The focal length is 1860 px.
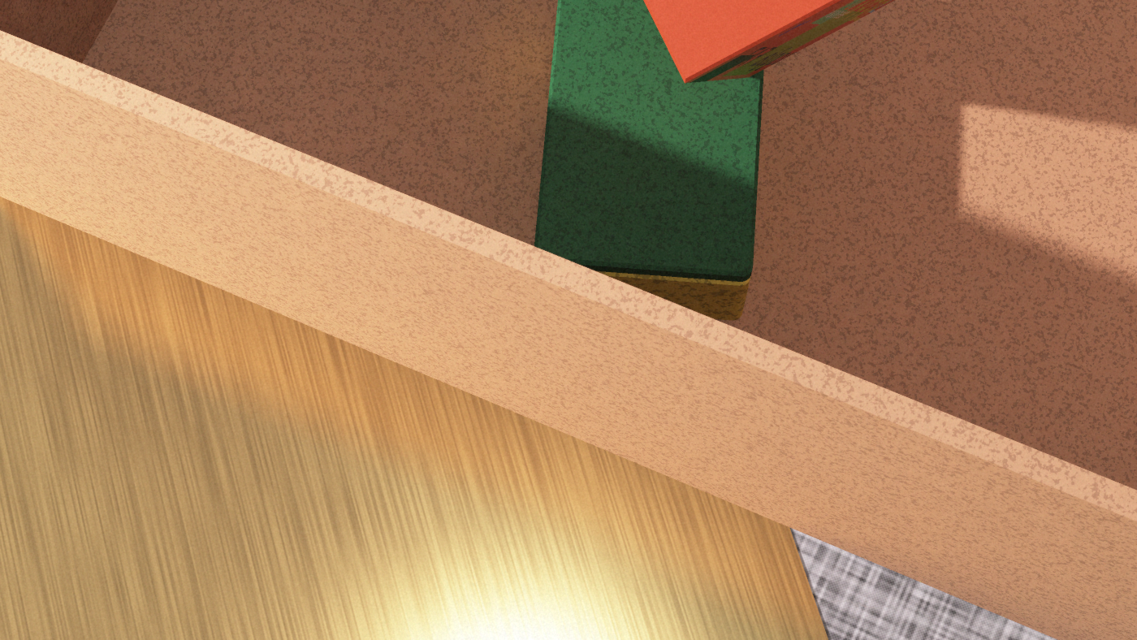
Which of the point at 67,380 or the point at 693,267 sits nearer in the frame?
the point at 693,267

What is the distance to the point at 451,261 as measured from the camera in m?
0.414

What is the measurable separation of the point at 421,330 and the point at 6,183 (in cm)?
13.4

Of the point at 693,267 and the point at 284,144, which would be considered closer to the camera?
the point at 693,267

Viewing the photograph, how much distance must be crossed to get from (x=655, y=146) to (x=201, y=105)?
14.0cm

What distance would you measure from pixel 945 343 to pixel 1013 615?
0.077 meters

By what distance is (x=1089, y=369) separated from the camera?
1.680 feet

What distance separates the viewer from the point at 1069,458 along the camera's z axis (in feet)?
1.654

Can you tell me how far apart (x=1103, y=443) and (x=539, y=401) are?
0.506ft

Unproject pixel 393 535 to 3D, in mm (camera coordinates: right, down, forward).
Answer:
(-47, 58, 503)

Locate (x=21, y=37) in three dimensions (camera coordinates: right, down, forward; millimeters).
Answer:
(-149, -77, 506)

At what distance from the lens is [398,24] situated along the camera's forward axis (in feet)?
1.803

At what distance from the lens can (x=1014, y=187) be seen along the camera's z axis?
530 millimetres

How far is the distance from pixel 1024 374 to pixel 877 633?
0.272ft

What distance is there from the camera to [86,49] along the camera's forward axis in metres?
0.546

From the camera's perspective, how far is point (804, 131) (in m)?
0.536

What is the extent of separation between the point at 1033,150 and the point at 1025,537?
15.2 centimetres

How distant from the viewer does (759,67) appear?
48.4 cm

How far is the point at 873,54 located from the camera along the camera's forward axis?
0.544 meters

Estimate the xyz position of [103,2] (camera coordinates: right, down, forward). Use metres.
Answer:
(-0.136, -0.093, 0.545)
